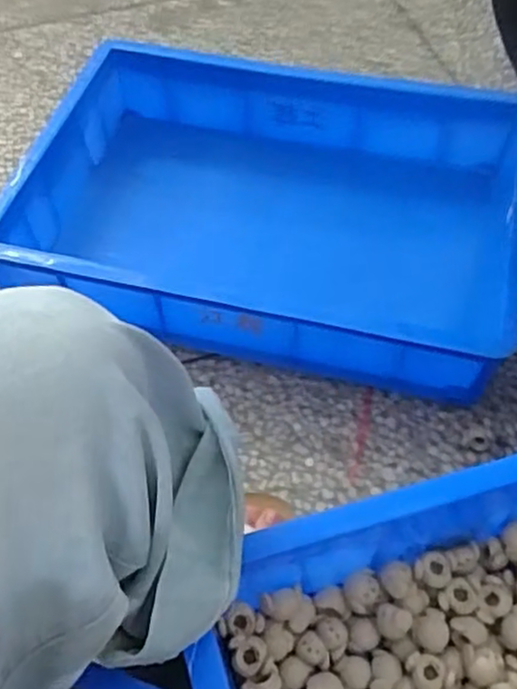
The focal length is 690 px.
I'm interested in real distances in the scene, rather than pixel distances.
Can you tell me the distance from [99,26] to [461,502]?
108.4 cm

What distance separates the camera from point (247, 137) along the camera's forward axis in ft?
3.23

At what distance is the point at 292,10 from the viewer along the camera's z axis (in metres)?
1.22

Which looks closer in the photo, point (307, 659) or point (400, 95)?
point (307, 659)

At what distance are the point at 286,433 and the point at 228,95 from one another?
0.49 m

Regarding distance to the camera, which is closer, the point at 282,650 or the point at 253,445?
the point at 282,650

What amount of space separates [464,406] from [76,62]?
847 millimetres

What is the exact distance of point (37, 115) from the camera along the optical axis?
3.491 feet

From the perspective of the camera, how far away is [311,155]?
3.191 ft

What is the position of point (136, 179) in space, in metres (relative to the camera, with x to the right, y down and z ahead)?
(-0.174, -0.232, 0.978)

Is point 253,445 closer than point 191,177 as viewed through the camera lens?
Yes

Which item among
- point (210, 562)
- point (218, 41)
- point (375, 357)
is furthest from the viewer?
point (218, 41)

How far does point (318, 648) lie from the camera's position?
1.678ft

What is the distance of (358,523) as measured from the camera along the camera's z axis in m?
0.47

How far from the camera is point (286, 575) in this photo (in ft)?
1.65

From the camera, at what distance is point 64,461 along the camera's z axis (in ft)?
0.96

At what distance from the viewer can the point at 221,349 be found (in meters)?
0.79

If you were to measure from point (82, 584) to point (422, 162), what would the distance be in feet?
2.59

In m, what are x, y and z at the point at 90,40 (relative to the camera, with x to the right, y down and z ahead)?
(-0.281, -0.507, 1.160)

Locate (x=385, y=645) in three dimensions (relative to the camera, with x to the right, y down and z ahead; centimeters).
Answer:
(9.6, 22.9, 51.5)

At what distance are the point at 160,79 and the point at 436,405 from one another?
1.927ft

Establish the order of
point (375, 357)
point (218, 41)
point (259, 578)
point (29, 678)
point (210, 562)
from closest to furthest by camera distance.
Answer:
point (29, 678) → point (210, 562) → point (259, 578) → point (375, 357) → point (218, 41)

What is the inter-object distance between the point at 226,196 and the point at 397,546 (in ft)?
1.96
